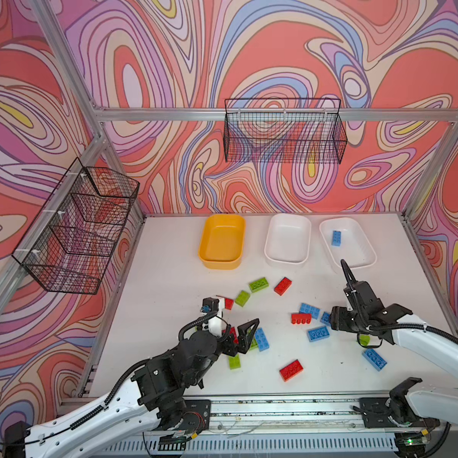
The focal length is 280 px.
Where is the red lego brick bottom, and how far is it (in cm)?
(288, 372), 80.8 cm
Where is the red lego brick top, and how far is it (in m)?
(281, 288), 0.991 m
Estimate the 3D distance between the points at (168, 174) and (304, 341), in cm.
81.9
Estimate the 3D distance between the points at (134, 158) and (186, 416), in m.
0.89
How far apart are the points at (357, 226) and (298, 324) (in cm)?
47.8
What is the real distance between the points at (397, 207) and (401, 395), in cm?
87.8
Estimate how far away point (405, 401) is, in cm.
64.6
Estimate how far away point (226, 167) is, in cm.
111.9
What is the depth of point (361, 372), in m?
0.83
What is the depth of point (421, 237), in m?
1.21
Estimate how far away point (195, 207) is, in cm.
126.2
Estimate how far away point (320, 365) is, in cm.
82.9
